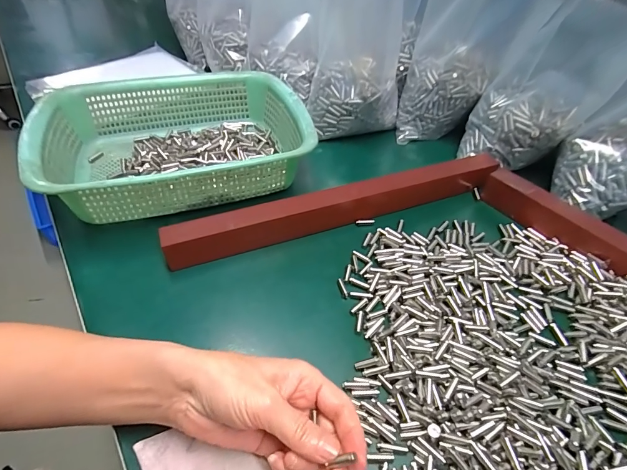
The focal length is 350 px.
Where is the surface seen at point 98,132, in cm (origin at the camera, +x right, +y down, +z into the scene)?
(-29.0, -13.9, 47.9)

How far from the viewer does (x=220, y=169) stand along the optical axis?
360 millimetres

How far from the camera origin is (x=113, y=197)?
34.9 cm

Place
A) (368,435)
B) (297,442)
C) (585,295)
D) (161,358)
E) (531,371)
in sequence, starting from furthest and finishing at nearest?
(585,295) > (531,371) > (368,435) > (161,358) > (297,442)

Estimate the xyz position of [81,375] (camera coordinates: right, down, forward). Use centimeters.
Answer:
(-15.2, 9.2, 23.1)

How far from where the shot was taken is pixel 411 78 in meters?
0.52

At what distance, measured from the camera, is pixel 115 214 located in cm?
36.9

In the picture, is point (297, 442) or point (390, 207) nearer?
point (297, 442)

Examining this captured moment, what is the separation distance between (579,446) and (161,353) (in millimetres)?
284

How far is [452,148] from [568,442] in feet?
1.31

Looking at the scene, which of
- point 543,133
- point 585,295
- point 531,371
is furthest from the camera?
point 543,133

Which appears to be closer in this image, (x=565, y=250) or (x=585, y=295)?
(x=585, y=295)

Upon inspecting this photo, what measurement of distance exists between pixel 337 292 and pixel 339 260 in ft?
0.12

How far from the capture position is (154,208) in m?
0.38

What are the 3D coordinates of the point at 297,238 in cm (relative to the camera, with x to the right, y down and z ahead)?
(-1.8, 0.4, 39.5)

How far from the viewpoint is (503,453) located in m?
0.24

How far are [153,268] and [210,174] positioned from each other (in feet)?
0.37

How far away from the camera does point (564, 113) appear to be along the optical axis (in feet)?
1.40

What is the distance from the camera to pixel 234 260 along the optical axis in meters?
0.37

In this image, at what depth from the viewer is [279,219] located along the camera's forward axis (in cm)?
36.1

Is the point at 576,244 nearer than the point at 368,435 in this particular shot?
No

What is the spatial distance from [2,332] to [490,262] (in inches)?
16.81

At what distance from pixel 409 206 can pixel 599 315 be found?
21.1cm
